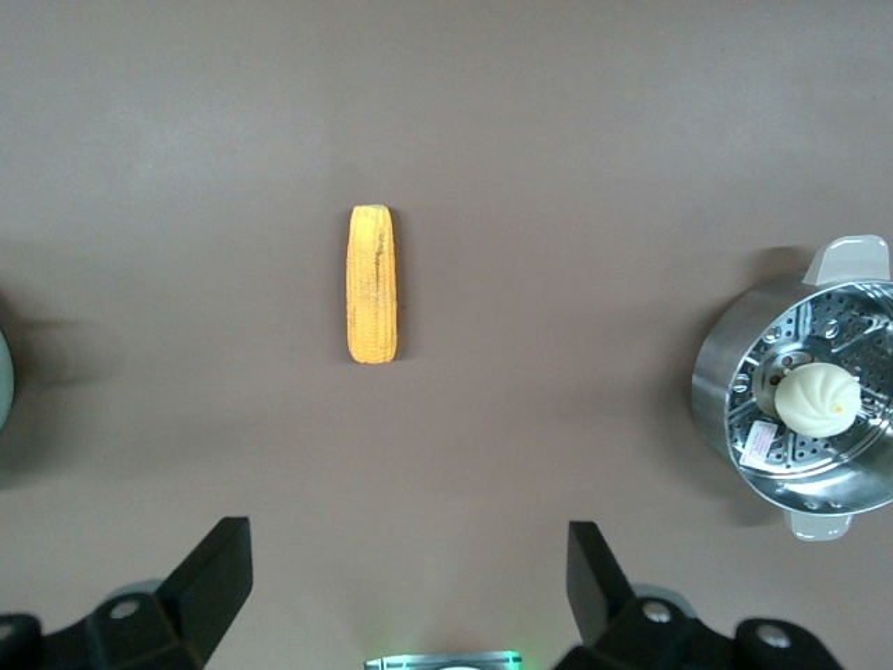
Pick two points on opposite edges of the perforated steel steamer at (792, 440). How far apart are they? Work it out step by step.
Physical size ≈ 26.3 cm
Edge pixels: (792, 277), (792, 531)
Apparent size = 531 - 277 = 254 px
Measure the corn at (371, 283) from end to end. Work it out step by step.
Physical size ≈ 15.5 cm
Edge pixels: (371, 205), (371, 363)
Apparent size = 363 - 205 = 158 px
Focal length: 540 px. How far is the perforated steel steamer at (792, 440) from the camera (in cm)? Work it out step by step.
Depth = focal length × physical size / apparent size = 540 × 26.3 / 254 = 55.9 cm
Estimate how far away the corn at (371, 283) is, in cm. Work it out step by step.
Depth = focal length × physical size / apparent size = 540 × 15.5 / 158 = 53.0 cm
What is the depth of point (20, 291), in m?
0.56
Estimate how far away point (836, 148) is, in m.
0.53
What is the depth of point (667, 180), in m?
0.54
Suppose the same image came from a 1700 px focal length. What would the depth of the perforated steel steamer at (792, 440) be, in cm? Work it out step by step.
Depth = focal length × physical size / apparent size = 1700 × 26.3 / 254 = 176.0 cm
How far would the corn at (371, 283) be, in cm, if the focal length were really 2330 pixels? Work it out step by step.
Depth = focal length × physical size / apparent size = 2330 × 15.5 / 158 = 228.6 cm
